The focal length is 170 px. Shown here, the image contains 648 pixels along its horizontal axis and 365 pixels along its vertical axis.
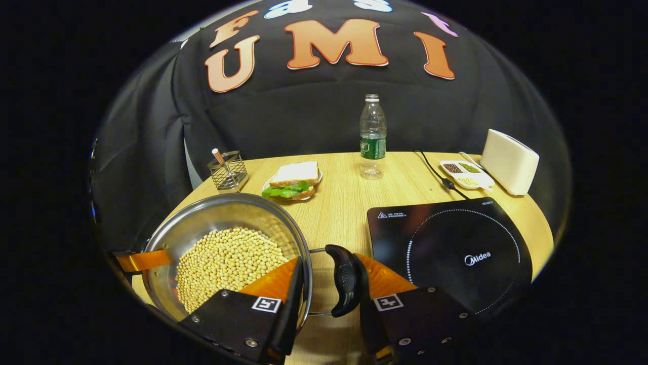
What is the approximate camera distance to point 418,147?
52.5 centimetres

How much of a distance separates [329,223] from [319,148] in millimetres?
383

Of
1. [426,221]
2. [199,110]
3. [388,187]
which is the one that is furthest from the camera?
[199,110]

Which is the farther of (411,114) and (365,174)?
(411,114)

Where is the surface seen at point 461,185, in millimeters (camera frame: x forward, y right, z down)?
(289, 333, -3)

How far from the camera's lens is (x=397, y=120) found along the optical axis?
479 millimetres

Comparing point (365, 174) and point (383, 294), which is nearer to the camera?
point (383, 294)

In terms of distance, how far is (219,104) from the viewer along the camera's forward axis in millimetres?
461

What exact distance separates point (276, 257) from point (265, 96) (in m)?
0.567

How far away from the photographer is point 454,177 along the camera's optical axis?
1.022 feet

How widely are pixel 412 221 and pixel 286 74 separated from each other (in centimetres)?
58.9

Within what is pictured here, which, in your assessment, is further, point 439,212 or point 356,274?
point 439,212

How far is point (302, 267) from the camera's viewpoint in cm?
11.8

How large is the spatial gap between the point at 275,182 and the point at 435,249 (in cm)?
33.0

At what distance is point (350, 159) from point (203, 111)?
0.646 meters

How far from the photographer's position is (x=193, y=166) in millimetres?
586

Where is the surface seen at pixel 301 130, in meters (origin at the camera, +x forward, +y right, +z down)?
(0.540, -0.082, -0.226)

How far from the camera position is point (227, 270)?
15.5 centimetres

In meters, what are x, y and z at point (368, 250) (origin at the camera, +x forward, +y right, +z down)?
(0.212, 0.063, 0.105)

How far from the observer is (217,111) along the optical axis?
18.87 inches

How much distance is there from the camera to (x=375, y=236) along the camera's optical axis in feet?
0.587

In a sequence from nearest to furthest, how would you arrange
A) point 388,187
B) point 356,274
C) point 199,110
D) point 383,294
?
point 383,294 < point 356,274 < point 388,187 < point 199,110

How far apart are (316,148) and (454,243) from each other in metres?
0.536
